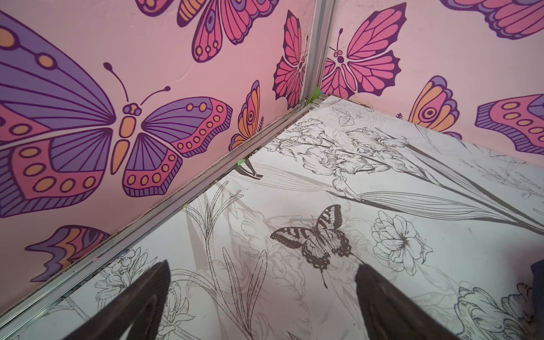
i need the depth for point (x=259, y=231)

21 centimetres

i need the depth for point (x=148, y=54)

19 centimetres

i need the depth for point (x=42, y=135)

16 centimetres

